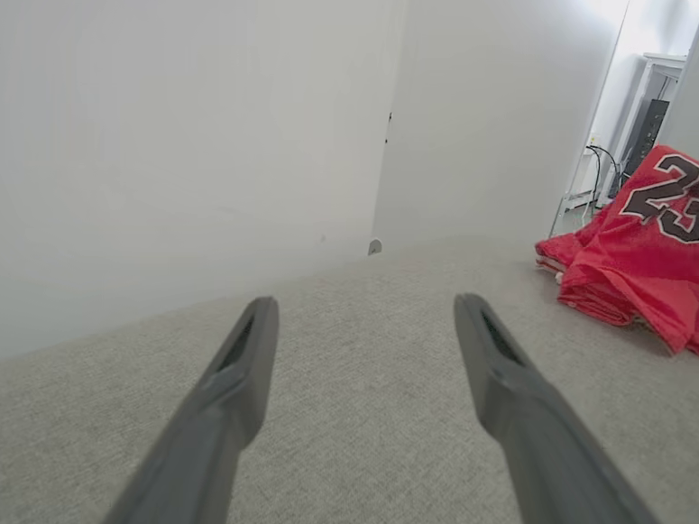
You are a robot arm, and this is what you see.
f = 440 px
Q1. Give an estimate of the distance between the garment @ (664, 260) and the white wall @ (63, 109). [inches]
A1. 20.8 inches

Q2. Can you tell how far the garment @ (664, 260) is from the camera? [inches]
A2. 15.3 inches

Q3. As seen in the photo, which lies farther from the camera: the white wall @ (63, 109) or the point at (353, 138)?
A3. The point at (353, 138)

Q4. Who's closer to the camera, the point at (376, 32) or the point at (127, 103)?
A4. The point at (127, 103)

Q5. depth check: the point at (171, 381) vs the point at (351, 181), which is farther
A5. The point at (351, 181)

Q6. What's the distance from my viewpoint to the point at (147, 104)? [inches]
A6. 15.6 inches

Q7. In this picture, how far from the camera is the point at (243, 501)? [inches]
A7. 7.5 inches

